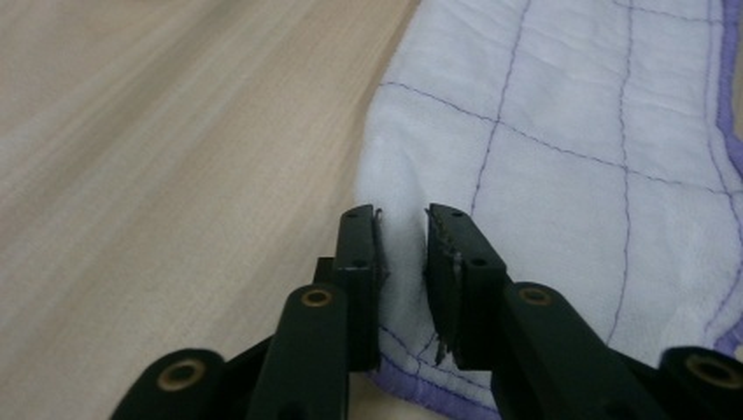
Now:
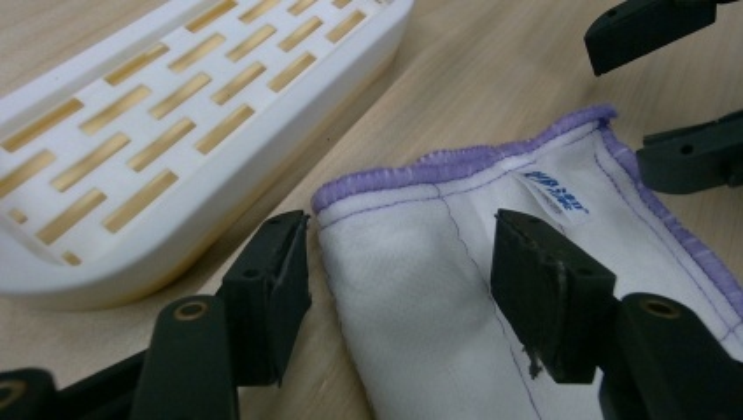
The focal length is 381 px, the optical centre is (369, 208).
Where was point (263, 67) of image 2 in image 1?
out of view
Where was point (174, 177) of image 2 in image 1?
out of view
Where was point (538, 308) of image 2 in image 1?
on the gripper
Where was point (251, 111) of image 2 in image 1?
out of view
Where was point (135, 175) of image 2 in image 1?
out of view
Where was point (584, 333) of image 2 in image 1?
on the gripper
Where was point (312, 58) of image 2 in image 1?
out of view
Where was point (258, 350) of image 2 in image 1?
on the gripper
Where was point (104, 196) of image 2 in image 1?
out of view
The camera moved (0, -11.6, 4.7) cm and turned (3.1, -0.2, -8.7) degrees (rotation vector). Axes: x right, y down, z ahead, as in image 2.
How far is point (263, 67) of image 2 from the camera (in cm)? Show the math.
Same point in image 1: out of view, so can't triangulate
Depth ≈ 12.5 cm
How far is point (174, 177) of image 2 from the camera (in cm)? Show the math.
Same point in image 1: out of view, so can't triangulate
Depth ≈ 10.4 cm
